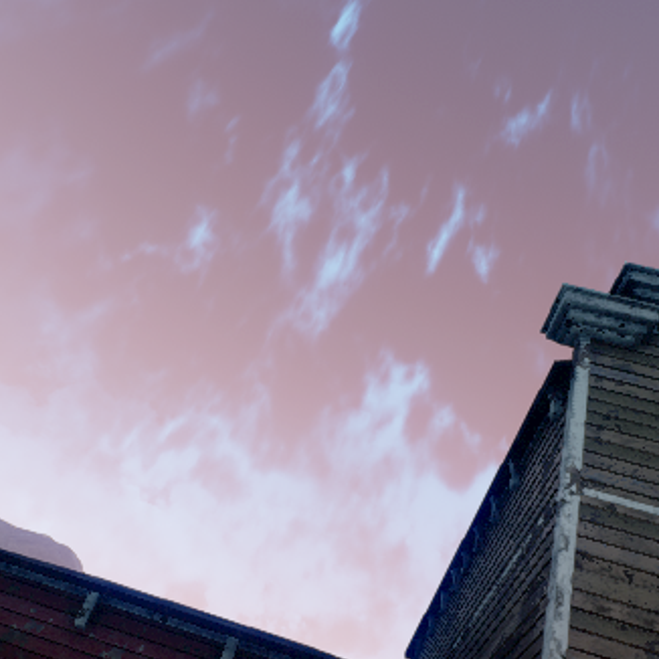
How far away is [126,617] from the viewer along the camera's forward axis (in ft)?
27.9

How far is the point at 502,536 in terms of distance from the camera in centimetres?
993

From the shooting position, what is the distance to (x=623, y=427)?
795 cm

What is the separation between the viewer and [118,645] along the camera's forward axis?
8.19 meters

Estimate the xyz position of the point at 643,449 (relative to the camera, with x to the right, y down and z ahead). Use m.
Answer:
(3.76, 1.50, 7.71)

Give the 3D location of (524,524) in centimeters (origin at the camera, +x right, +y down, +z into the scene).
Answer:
(268, 272, 861)

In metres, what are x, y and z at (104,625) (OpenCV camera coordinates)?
(-3.18, 4.18, 8.39)

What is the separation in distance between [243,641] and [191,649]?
0.73 m

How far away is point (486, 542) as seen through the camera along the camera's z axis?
11138mm

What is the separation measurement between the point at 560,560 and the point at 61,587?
22.4 feet

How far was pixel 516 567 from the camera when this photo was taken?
8.30m

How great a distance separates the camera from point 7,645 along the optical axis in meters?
8.09

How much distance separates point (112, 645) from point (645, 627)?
6.68 m

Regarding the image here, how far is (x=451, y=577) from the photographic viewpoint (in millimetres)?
13085

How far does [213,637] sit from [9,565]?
3265mm

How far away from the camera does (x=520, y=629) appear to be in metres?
7.09

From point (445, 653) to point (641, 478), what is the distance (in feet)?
21.1
